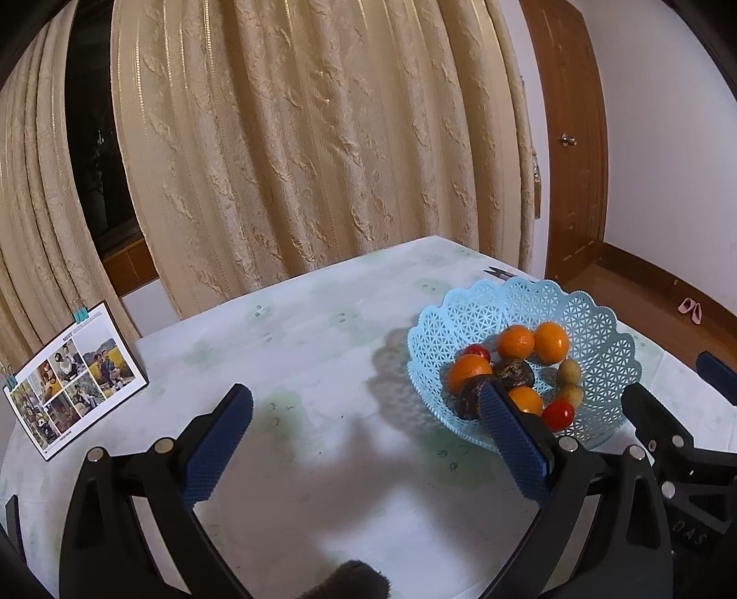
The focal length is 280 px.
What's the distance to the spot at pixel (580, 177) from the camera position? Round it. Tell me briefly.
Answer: 123 cm.
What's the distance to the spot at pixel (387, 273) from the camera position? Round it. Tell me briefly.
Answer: 47 cm.
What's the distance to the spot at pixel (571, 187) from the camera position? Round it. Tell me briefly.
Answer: 121 cm.
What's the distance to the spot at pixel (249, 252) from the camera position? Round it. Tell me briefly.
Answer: 58 cm.
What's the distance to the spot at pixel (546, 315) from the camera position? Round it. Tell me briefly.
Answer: 27 cm.
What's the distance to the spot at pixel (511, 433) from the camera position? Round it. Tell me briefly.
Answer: 8 cm.
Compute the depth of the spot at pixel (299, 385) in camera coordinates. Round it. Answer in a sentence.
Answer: That's 29 cm.
